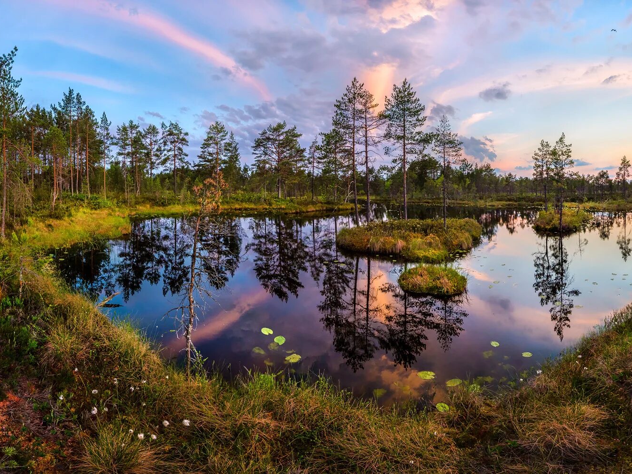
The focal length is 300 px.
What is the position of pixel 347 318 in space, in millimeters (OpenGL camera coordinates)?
(1246, -3242, -12171)

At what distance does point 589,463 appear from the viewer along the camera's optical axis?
14.2 ft

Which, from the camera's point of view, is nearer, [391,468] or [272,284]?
[391,468]

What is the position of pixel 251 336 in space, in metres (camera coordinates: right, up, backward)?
(-2.25, -3.44, -10.54)

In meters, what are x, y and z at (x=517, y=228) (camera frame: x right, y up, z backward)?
(26.00, 1.14, -39.68)

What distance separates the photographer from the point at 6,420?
445 centimetres

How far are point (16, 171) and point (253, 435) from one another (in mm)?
29707

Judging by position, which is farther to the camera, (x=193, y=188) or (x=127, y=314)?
(x=127, y=314)

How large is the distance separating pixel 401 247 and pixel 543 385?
16.6 m

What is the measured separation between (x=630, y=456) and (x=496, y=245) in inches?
1053

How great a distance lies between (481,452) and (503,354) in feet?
18.3

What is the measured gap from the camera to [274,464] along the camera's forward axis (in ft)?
14.8

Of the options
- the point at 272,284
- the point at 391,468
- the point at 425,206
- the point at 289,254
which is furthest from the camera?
the point at 425,206

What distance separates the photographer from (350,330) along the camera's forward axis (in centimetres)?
1102

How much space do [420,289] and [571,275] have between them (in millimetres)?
10523

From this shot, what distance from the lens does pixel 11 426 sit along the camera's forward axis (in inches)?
174

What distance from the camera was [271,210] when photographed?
57945 millimetres

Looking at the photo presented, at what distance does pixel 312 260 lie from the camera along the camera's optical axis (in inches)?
859

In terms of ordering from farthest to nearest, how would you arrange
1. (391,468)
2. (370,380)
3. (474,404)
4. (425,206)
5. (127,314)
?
(425,206) > (127,314) > (370,380) > (474,404) > (391,468)

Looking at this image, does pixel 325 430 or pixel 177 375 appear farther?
pixel 177 375

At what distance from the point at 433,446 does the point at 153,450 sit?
4.33 metres

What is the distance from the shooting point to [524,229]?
38333 mm

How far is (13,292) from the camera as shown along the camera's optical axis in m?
8.55
